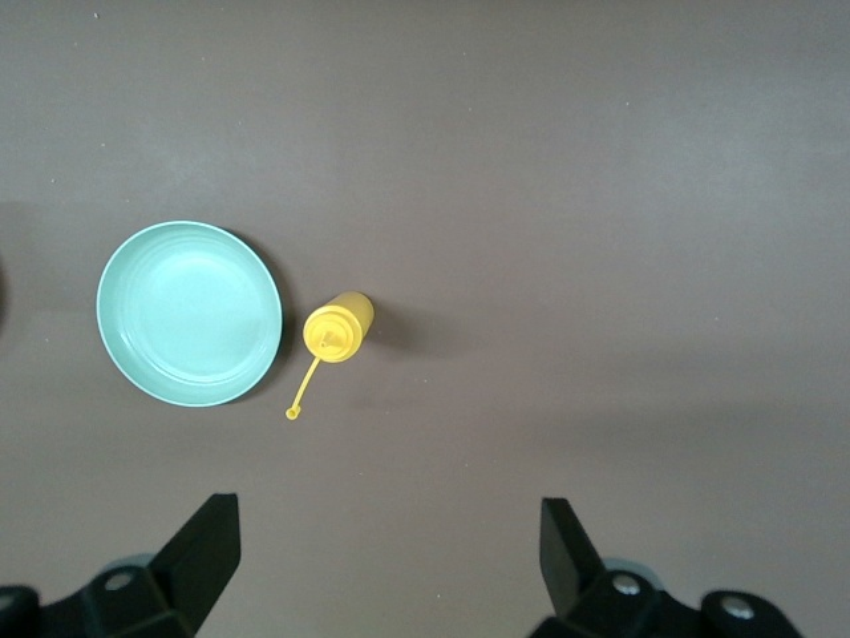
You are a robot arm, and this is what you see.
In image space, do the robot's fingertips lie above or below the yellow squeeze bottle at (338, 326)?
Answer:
Below
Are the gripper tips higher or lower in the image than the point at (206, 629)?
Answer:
Higher
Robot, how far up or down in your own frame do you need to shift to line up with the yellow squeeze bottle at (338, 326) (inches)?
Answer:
Up: 1.1 inches
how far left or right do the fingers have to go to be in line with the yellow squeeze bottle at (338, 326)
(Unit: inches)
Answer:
Left: 2.3 inches
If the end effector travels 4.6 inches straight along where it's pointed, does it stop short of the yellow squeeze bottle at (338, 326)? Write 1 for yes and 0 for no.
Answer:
1
